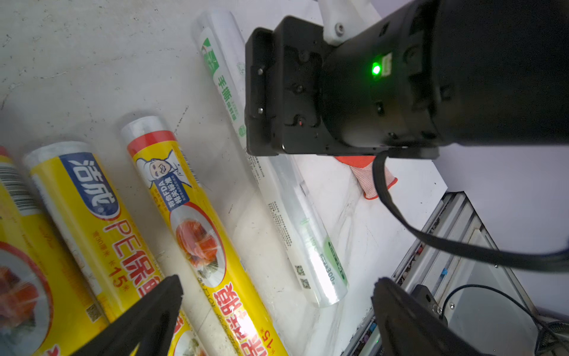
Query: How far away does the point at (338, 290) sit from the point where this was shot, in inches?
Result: 8.2 in.
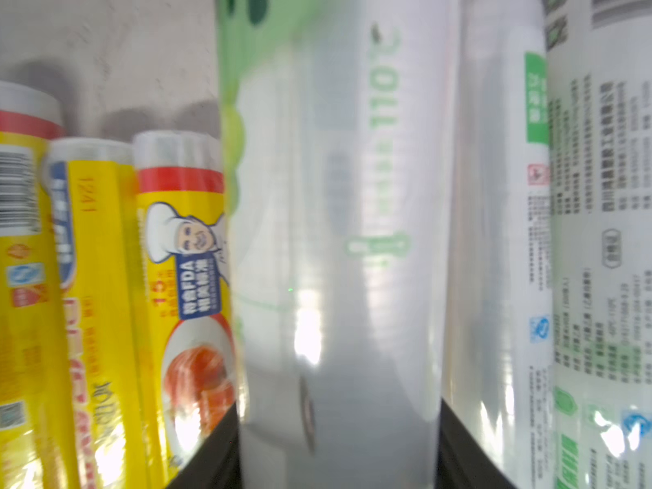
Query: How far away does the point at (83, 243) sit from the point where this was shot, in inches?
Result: 5.0 in.
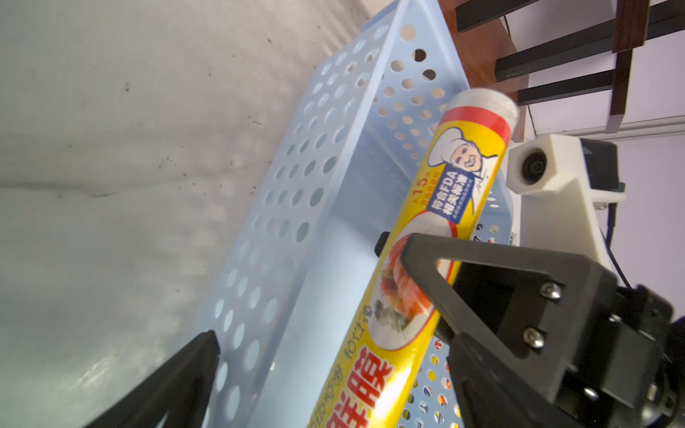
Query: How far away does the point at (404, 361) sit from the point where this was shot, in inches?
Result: 4.1 in.
